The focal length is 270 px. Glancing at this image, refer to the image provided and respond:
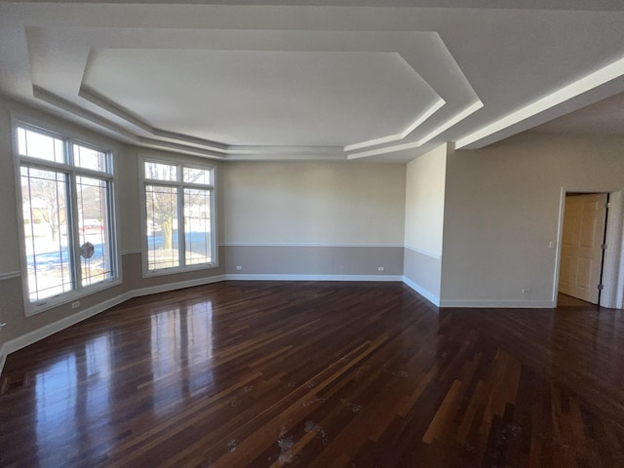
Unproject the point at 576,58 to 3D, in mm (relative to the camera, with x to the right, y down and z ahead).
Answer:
(1946, -1294, 1965)

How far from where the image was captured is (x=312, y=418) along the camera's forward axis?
2.01 meters

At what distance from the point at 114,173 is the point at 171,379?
3716 mm

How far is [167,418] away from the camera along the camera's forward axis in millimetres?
2002

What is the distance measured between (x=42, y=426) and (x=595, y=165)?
7315mm

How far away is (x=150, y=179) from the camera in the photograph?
5102 millimetres

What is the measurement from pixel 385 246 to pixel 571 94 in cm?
418

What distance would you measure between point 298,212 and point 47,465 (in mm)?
5137

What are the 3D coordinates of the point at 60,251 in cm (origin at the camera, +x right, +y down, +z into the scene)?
(-344, 23, 366)

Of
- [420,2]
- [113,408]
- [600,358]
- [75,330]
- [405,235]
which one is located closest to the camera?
[420,2]

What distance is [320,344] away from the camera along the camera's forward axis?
10.4 ft

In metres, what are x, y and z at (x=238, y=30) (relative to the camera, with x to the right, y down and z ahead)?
(-0.50, -1.38, 1.81)

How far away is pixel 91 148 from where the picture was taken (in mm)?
4129

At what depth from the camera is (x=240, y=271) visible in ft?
20.7

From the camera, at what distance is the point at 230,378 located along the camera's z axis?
2.50 metres

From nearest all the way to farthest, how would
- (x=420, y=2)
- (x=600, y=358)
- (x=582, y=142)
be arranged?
(x=420, y=2) → (x=600, y=358) → (x=582, y=142)

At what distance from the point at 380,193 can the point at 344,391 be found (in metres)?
4.62

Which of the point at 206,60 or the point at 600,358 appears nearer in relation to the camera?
the point at 206,60

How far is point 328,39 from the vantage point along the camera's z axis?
6.07 ft

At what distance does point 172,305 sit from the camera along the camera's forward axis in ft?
14.9

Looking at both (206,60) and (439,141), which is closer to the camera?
(206,60)

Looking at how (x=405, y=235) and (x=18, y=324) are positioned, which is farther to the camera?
(x=405, y=235)

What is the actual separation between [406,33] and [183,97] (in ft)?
8.22
